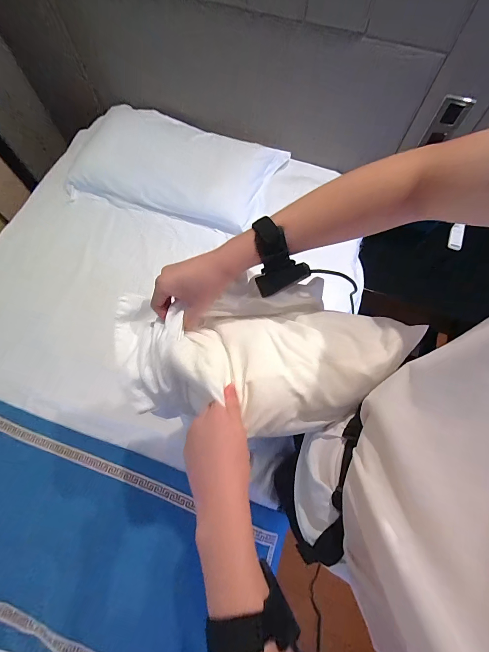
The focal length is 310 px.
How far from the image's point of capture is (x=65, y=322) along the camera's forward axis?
1012 mm

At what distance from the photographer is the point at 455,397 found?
10.06 inches

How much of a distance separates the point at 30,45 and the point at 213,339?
1477 mm

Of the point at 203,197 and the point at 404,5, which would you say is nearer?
the point at 404,5

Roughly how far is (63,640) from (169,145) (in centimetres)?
141.6

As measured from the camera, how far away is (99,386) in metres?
0.911

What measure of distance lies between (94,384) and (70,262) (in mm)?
444

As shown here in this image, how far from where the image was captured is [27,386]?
2.992 ft

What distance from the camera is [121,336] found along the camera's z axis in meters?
0.466

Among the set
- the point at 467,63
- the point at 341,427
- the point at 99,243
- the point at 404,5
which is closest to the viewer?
the point at 341,427

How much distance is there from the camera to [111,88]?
122.1 centimetres

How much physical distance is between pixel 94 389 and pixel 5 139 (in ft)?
4.180

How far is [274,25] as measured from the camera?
2.786 feet

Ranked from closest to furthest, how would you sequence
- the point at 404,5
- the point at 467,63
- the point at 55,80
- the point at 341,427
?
the point at 341,427 < the point at 404,5 < the point at 467,63 < the point at 55,80

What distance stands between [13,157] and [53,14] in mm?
648

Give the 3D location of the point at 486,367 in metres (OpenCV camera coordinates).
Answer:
(0.189, 0.033, 0.238)

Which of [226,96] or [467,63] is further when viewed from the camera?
[226,96]

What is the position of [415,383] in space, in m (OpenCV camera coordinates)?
(0.165, 0.056, 0.295)

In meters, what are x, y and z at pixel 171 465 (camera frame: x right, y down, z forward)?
(-0.193, 0.370, 0.813)

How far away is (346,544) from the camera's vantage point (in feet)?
1.064

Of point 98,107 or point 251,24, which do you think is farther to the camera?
point 98,107

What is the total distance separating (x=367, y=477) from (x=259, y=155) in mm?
1089

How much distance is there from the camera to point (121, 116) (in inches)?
46.86
